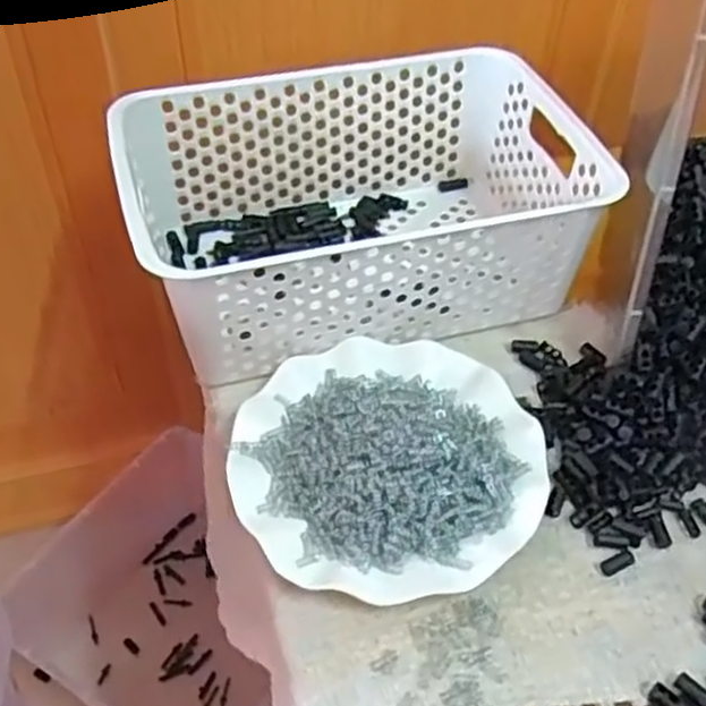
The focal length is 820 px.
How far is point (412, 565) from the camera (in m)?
0.457
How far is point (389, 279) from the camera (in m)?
0.526
